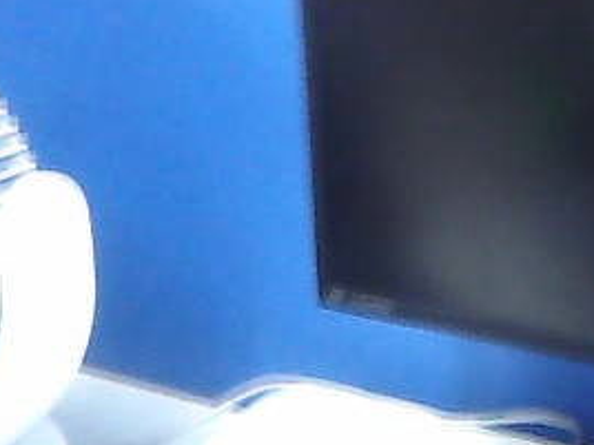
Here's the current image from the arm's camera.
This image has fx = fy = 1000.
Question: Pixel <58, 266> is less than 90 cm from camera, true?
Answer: yes

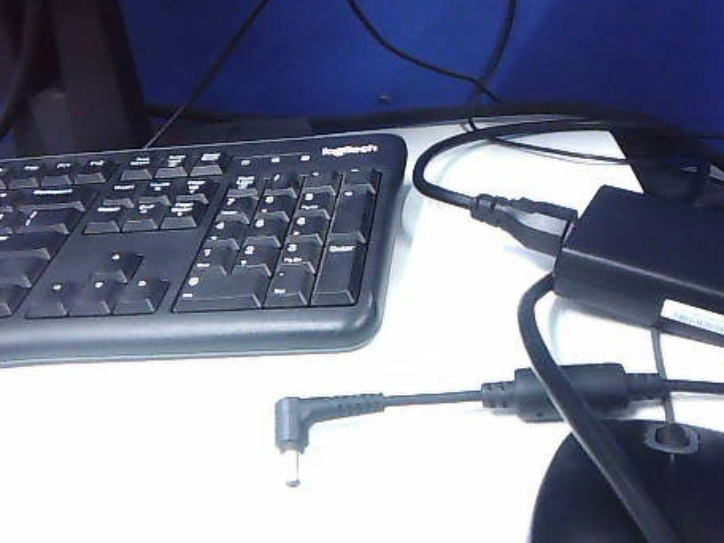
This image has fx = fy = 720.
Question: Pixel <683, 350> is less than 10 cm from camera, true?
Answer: no

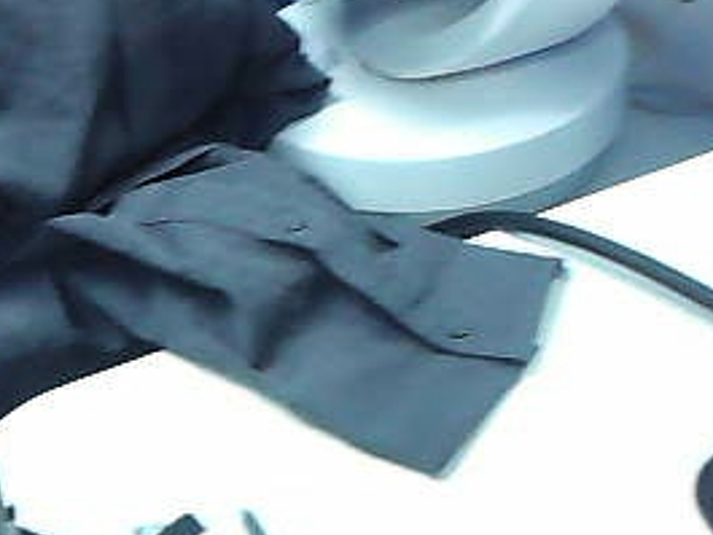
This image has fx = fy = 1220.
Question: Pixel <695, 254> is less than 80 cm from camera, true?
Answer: yes

